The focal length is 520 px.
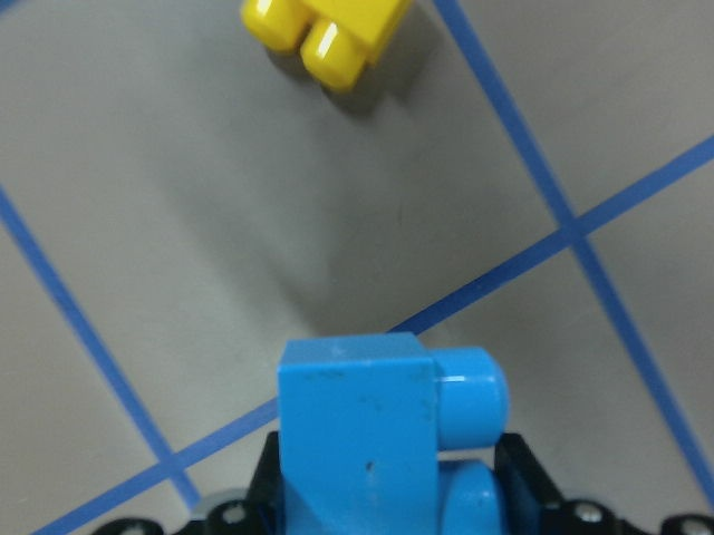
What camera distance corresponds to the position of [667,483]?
269mm

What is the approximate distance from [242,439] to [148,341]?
0.231 feet

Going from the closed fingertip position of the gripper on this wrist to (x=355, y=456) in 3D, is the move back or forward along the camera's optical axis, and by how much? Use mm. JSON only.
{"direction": "back", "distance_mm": 33}

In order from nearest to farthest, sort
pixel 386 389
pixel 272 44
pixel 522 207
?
pixel 386 389, pixel 272 44, pixel 522 207

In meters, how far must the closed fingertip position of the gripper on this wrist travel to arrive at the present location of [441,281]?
0.12

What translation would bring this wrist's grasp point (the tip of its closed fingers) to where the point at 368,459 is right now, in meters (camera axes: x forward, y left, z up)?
(-0.033, 0.010, 0.010)

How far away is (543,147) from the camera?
0.26 metres

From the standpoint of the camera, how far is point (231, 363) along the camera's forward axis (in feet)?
0.88

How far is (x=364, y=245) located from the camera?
0.26m

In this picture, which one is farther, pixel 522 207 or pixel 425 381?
pixel 522 207

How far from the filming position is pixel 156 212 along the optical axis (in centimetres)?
26.1

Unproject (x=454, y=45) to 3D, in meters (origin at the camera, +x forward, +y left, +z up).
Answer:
(0.252, -0.046, 0.109)

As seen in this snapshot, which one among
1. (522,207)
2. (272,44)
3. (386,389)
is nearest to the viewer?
(386,389)

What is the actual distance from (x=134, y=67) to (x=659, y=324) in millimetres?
293

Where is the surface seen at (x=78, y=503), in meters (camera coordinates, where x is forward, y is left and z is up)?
(0.275, 0.150, -0.125)

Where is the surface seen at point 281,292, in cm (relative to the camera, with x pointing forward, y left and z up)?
(26.4, 4.0, -1.2)

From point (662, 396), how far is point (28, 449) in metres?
0.33

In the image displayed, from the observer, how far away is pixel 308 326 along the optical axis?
0.870 feet

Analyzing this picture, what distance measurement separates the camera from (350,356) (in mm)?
133

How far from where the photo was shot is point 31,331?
0.27m

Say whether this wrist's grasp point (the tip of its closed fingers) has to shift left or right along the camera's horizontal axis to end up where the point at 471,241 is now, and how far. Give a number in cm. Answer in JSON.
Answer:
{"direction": "right", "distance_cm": 4.4}

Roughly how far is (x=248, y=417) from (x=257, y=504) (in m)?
0.16

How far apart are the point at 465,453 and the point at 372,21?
0.18 metres

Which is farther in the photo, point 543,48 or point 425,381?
point 543,48

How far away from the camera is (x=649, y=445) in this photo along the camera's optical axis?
26.7cm
